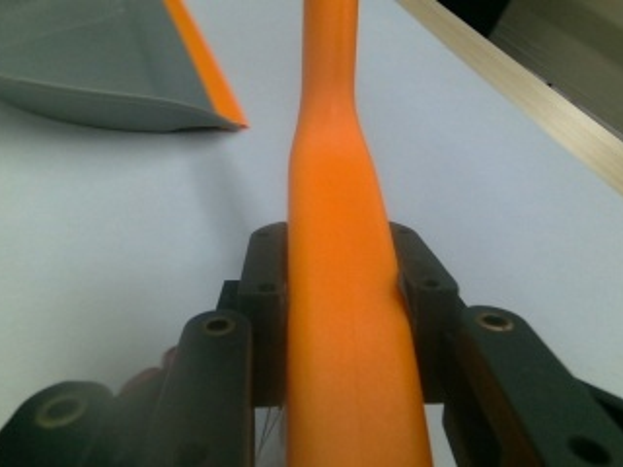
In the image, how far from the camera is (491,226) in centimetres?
20.5

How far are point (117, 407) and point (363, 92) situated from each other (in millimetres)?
243

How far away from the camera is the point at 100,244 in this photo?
15.7 cm

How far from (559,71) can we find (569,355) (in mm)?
1352

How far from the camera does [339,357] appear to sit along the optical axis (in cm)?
7.0

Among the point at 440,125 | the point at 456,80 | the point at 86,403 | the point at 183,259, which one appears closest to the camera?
the point at 86,403

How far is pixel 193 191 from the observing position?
0.603ft

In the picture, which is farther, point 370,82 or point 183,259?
point 370,82

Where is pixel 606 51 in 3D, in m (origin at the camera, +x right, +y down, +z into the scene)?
(0.777, -0.481, 1.145)

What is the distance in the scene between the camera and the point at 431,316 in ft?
0.25

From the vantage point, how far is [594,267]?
200 mm

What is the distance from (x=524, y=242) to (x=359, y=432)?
0.560ft

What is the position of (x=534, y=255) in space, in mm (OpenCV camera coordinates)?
(102, 10, 198)

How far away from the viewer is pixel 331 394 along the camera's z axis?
6.6 centimetres

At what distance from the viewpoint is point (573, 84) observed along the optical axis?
1.23 m

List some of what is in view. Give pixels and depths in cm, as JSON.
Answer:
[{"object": "handle", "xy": [337, 242], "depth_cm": 8.2}]

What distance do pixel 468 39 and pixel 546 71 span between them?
1084 mm
